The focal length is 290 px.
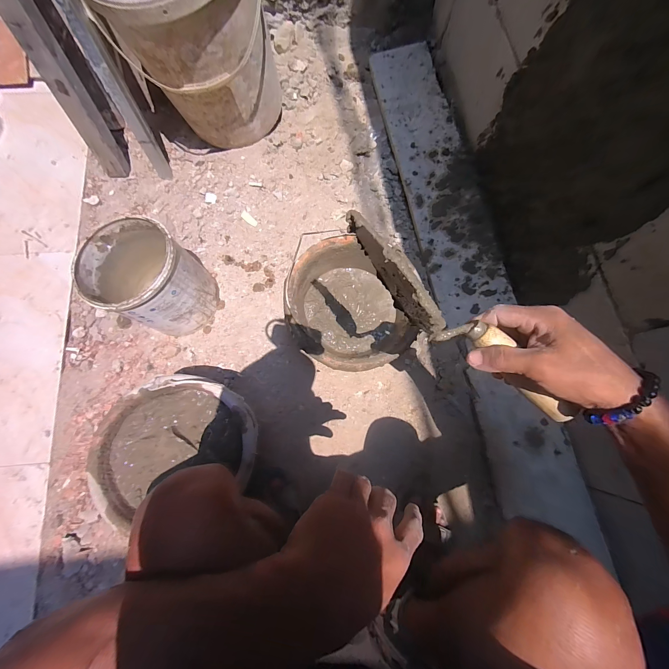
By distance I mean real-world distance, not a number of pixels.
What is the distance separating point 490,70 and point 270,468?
974 millimetres

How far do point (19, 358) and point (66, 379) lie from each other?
0.116m

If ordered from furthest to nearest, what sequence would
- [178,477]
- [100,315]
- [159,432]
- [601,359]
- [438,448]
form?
[100,315] > [438,448] > [159,432] > [178,477] > [601,359]

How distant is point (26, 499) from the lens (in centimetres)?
58.9

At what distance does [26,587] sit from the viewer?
56.3 cm

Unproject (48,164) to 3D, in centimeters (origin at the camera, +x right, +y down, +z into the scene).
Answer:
(-72.6, -43.0, 73.0)

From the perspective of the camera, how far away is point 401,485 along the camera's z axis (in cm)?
57.9

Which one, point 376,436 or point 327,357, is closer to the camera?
point 327,357

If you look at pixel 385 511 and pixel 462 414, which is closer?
pixel 385 511

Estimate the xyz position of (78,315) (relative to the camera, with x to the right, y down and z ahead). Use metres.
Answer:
(-0.606, -0.044, 0.680)

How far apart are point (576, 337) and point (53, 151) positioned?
3.745 feet

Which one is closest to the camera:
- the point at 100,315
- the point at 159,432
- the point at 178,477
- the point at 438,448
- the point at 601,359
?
the point at 601,359

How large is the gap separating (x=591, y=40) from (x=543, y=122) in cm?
10.7

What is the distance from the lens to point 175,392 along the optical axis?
1.627 feet

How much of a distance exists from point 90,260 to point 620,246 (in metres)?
0.898

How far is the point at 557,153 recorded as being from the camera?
0.507 meters

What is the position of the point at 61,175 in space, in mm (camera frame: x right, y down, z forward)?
(-697, -406, 733)

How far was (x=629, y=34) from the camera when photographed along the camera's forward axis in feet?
1.266

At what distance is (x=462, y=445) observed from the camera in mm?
607

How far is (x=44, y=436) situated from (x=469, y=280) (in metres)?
1.005

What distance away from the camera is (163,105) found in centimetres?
78.2

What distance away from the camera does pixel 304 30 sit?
33.10 inches

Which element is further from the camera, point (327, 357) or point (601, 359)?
point (327, 357)
